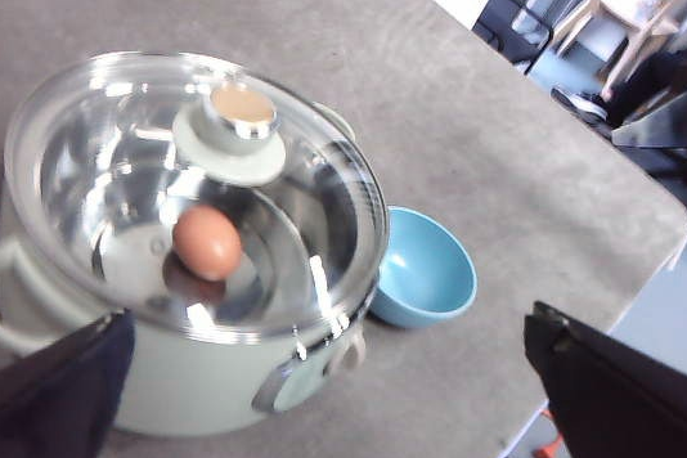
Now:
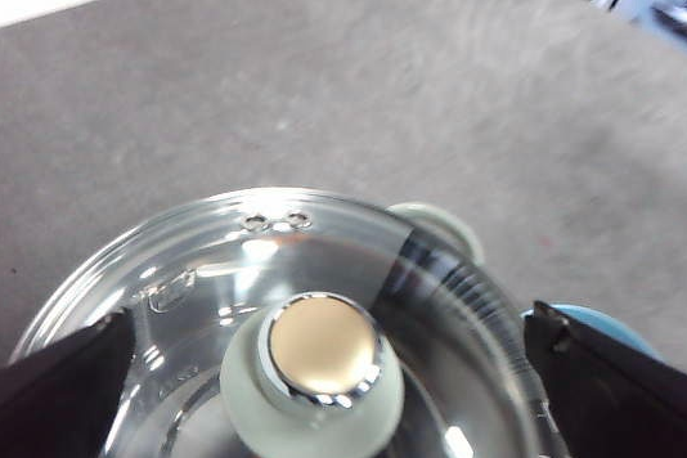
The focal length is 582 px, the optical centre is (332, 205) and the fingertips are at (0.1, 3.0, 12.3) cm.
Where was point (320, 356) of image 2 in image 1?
[240, 112]
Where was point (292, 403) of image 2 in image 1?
[218, 131]
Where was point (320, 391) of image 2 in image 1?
[237, 123]
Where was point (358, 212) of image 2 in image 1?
[277, 88]
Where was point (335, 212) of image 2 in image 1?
[260, 83]
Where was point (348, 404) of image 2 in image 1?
[249, 137]
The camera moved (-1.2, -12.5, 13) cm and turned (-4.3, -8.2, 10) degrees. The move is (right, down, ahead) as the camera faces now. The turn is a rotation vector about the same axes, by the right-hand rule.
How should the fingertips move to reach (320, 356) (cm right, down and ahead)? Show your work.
Match in image 1: (240, 112)
Lens distortion: small
Corrected for the turn = (240, 112) rotated by (4.3, 8.2, -10) degrees = (304, 79)
Parallax in y = 79 - 356 = -277 px
Pixels from centre = 79 - 205 = -126 px
Depth = (focal length * move down - pixels from centre * move ahead) / parallax = (582 * (-12.5) - (-126) * 13) / (-277) = (-7275 - (-1638)) / (-277) = -5637 / (-277) = 20.4 cm
Right of the camera = (x - centre x) * depth / focal length = (320 - 332) * 20.4 / 582 = -0.4 cm
Down from the camera = (y - centre y) * depth / focal length = (356 - 205) * 20.4 / 582 = 5.3 cm
Offset = (right, down, depth) - fingertips = (-0.4, 5.3, 20.4) - (0.1, 3.0, 12.3) = (-0.5, 2.3, 8.1) cm
Would the fingertips close on that exact spot? no
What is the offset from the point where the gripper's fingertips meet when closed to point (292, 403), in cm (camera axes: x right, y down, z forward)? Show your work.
Match in image 1: (218, 131)
Lens distortion: small
Corrected for the turn = (218, 131) rotated by (4.3, 8.2, -10) degrees = (287, 102)
Parallax in y = 102 - 403 = -301 px
Pixels from centre = 102 - 205 = -103 px
Depth = (focal length * move down - pixels from centre * move ahead) / parallax = (582 * (-12.5) - (-103) * 13) / (-301) = (-7275 - (-1339)) / (-301) = -5936 / (-301) = 19.7 cm
Right of the camera = (x - centre x) * depth / focal length = (292 - 332) * 19.7 / 582 = -1.4 cm
Down from the camera = (y - centre y) * depth / focal length = (403 - 205) * 19.7 / 582 = 6.7 cm
Offset = (right, down, depth) - fingertips = (-1.4, 6.7, 19.7) - (0.1, 3.0, 12.3) = (-1.5, 3.7, 7.4) cm
Would the fingertips close on that exact spot? no
